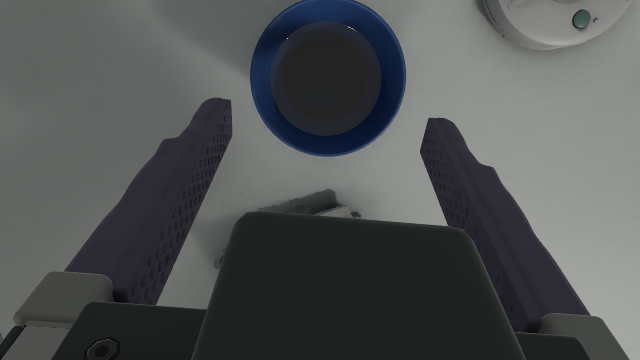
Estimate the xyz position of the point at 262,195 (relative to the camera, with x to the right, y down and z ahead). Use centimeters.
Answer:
(-4.4, 1.2, 30.3)

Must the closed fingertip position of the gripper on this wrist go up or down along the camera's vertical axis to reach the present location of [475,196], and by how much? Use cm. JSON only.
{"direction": "down", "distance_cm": 2.8}

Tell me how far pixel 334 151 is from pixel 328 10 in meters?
0.070

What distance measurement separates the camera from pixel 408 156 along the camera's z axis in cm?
29.7

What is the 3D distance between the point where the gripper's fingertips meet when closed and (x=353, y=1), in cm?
6.0

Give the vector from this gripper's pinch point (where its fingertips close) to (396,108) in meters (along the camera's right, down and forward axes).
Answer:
(0.033, -0.012, 0.023)

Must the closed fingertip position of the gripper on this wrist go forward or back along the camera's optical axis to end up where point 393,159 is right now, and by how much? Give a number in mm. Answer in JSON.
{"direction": "forward", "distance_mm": 131}

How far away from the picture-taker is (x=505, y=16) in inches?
10.01

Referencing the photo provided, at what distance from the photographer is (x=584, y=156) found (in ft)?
0.982

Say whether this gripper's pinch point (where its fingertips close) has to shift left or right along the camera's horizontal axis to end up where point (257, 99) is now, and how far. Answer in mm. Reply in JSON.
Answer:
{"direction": "left", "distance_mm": 33}

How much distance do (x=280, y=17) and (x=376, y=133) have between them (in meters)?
0.070

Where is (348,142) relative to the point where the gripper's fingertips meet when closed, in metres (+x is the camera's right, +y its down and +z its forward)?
(0.011, 0.003, 0.041)

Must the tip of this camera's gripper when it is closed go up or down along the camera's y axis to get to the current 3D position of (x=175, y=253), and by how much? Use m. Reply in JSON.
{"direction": "down", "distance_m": 0.042}

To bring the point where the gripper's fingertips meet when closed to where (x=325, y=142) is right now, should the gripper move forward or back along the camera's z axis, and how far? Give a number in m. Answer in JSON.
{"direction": "forward", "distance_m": 0.049}

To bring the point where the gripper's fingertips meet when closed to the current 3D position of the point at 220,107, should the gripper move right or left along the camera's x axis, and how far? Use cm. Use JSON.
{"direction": "left", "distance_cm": 4.2}

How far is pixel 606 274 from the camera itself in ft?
1.061

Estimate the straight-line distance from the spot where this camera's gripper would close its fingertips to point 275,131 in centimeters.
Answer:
3.5

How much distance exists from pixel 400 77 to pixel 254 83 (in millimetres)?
70

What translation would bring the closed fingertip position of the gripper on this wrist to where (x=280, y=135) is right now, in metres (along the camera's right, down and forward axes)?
(-0.023, 0.001, 0.026)

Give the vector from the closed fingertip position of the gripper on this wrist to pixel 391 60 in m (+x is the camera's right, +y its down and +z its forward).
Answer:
(0.032, -0.038, 0.032)
